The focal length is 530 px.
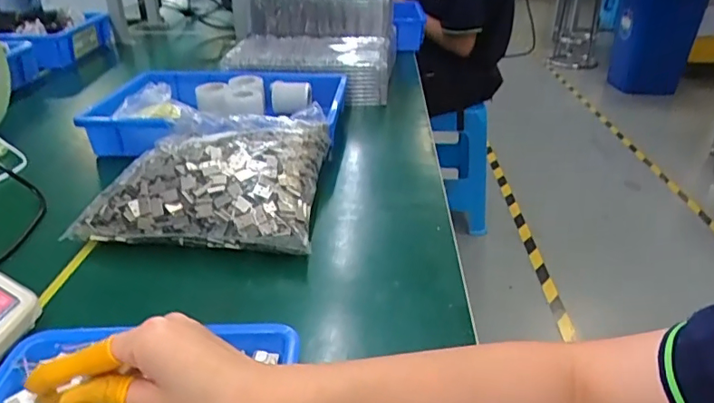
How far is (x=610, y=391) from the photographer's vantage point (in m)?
0.332

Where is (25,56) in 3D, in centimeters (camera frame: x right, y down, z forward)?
(-65.6, -28.6, 104.1)

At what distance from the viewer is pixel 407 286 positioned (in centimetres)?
51.4

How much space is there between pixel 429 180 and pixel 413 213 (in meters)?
0.067

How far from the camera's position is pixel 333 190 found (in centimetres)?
67.1

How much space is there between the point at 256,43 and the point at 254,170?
0.548 meters

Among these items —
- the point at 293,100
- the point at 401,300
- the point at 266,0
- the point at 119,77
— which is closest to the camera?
the point at 401,300

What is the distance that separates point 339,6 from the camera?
3.509 ft

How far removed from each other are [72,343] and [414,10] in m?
1.073

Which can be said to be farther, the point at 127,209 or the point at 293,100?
the point at 293,100

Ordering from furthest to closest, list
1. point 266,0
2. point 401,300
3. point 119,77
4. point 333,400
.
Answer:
point 119,77 > point 266,0 > point 401,300 > point 333,400

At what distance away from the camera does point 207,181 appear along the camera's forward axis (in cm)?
54.5

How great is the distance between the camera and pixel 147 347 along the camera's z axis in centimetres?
29.0

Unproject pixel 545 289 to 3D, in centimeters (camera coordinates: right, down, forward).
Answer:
(61.8, 28.6, 172.1)

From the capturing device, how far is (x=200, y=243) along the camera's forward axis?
0.545m

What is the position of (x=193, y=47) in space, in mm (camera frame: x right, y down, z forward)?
(-510, -479, 1639)

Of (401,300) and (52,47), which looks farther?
(52,47)

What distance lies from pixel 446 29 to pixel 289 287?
1.197m

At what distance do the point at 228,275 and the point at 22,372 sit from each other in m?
0.204

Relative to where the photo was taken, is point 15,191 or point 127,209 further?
point 15,191

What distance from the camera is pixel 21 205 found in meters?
0.704

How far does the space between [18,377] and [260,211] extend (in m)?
0.238

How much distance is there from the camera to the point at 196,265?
0.548m
